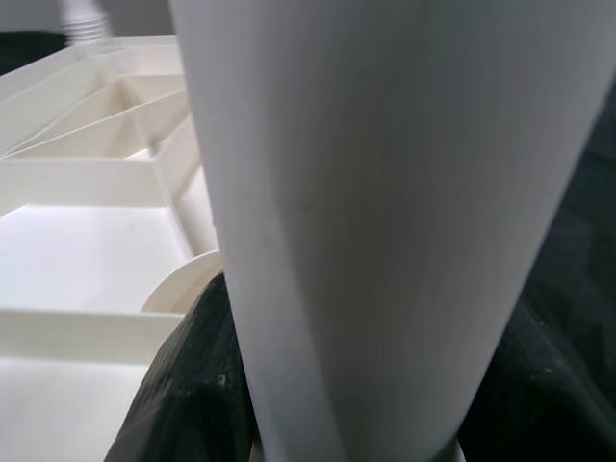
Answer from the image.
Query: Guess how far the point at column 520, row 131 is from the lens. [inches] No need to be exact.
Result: Approximately 2 inches.
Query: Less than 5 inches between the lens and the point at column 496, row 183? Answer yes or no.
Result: yes
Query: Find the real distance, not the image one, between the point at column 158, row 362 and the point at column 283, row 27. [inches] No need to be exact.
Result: About 2 inches, straight-line.
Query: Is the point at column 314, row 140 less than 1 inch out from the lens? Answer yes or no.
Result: no
